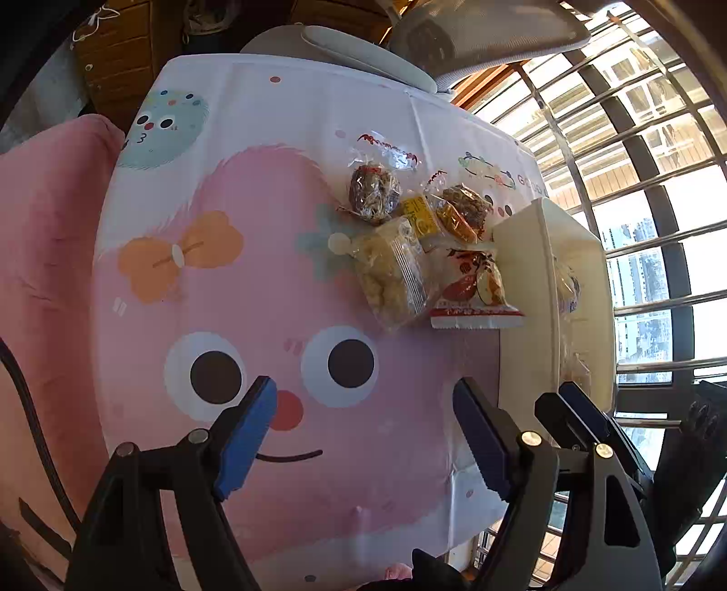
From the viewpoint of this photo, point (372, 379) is 24 cm away.
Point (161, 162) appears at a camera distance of 18 cm.
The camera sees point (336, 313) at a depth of 23 cm.
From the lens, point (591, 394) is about 34 cm away.
